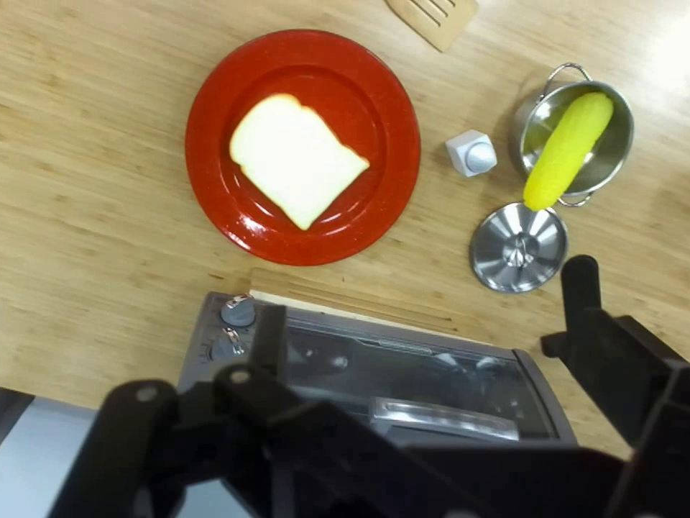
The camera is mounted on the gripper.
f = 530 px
How far off is the point at (448,365) from whoever took this picture (millimeters)? No need to be exact.
568 mm
Work out how far the point at (288,132) is from the camera's viewpoint. Measure in millimeters. No need to be exact.
558 mm
Find the distance between the point at (166,192) and the camera. Measure in millimeters. No need to be exact.
598 mm
